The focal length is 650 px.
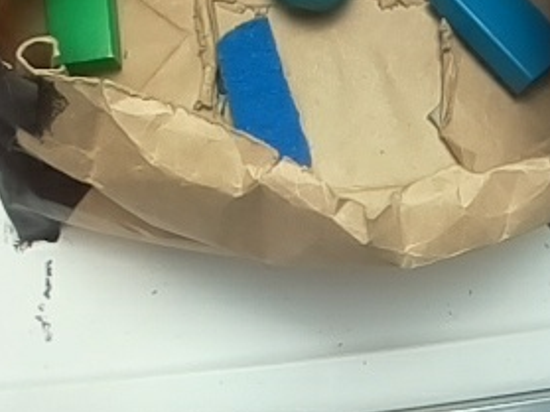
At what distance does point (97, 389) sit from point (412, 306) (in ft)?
0.47

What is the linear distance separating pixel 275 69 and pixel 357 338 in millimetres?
122

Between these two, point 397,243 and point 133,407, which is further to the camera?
point 133,407

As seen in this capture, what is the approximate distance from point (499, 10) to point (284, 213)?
159mm

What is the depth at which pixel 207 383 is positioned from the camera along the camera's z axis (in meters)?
0.28

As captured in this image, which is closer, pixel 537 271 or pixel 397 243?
pixel 397 243

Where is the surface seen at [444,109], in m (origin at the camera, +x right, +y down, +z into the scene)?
(0.077, -0.044, 0.298)

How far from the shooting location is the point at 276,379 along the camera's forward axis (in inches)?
11.09

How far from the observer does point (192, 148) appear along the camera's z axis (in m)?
0.19

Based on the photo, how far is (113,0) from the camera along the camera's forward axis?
11.93 inches

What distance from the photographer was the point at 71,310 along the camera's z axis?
28.8 cm

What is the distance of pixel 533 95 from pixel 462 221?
0.420ft

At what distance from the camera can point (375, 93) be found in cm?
30.2

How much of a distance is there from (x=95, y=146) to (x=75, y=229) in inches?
4.03

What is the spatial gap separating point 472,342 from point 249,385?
100 mm

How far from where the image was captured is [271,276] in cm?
28.8

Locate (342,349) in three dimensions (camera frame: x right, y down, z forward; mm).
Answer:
(30, 63, 284)

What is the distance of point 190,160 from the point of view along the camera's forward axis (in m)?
0.19

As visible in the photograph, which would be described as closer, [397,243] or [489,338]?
[397,243]

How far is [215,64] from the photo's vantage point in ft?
0.99

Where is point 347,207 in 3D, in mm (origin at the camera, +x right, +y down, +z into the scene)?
(22, 1, 195)
